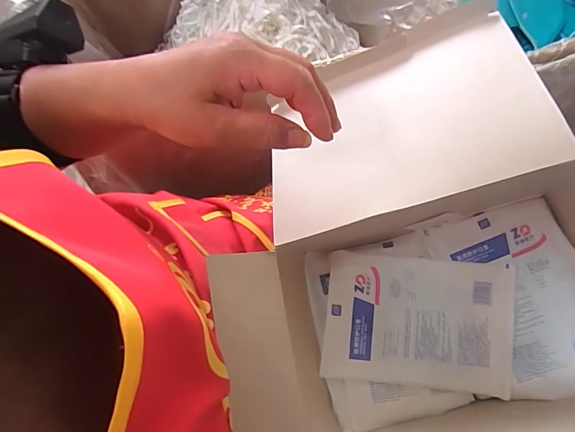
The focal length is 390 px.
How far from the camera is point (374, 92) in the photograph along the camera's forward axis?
1.333 feet

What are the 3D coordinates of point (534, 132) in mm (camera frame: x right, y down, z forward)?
(198, -67, 295)

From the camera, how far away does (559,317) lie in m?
0.365

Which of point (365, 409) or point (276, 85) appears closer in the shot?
point (276, 85)

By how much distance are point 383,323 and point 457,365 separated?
0.085 metres

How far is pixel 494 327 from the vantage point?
385 mm

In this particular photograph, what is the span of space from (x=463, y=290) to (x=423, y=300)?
1.73 inches

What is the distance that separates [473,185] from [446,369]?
201 millimetres

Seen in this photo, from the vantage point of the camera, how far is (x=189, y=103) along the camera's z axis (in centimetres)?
23.2

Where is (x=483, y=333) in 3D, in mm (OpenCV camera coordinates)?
(203, 122, 385)

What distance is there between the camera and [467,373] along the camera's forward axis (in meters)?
0.379

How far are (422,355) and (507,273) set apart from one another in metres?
0.124

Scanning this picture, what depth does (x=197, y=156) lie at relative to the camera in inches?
21.82

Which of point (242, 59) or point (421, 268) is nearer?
point (242, 59)

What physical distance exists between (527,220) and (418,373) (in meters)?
0.198

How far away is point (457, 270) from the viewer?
1.297 ft

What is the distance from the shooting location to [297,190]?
1.262 feet

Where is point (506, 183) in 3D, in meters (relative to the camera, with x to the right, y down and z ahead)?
(0.172, -0.026, 0.291)

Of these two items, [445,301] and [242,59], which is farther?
[445,301]

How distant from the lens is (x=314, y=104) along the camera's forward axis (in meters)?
0.239

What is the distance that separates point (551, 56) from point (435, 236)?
335 mm
